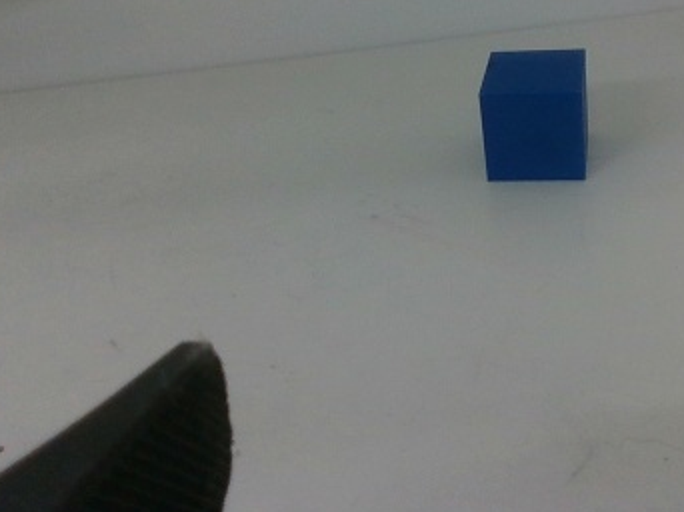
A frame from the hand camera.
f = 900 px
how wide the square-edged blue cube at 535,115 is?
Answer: 5.0 centimetres.
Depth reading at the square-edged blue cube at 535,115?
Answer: 43.1 centimetres.
